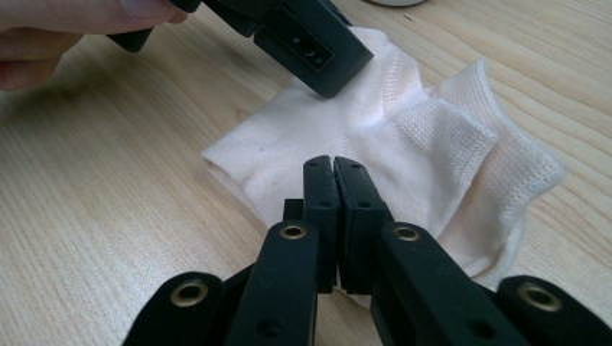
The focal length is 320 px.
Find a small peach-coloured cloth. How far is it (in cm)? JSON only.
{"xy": [459, 169], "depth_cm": 7.9}
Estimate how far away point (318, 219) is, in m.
0.072
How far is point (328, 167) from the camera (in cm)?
9.1
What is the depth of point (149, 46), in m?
0.165
